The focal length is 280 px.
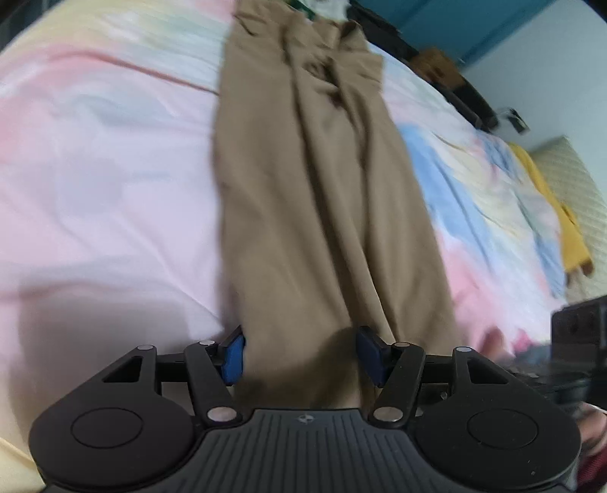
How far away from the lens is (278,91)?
24.0 centimetres

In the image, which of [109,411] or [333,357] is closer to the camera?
[109,411]

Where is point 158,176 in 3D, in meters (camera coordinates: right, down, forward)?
(-0.091, -0.052, 0.151)

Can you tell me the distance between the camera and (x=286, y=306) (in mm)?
142

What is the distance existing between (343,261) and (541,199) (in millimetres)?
1203

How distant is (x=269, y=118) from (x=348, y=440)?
9.18 inches

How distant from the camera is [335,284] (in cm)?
15.8

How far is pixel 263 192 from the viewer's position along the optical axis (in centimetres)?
17.1

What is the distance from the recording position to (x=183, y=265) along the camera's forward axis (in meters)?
0.142

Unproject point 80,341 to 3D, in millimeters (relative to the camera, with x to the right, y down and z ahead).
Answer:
(-105, 37, 97)

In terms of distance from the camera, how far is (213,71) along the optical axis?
22.5cm

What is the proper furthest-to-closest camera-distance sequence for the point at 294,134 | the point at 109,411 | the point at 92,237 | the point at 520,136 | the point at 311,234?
the point at 520,136, the point at 294,134, the point at 311,234, the point at 92,237, the point at 109,411

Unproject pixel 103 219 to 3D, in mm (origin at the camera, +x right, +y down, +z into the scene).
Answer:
(-110, -23, 123)

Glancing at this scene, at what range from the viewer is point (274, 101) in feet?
0.754

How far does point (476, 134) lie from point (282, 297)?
3.619 ft

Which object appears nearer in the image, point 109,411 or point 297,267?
point 109,411

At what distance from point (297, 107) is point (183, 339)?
221mm

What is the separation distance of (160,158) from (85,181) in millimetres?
52

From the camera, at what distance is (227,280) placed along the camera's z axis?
0.500ft

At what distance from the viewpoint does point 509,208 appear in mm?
723

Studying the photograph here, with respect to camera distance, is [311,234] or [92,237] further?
[311,234]

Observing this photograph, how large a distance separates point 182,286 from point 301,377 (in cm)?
7.7

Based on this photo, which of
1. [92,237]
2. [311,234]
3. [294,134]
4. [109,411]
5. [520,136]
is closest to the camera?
[109,411]
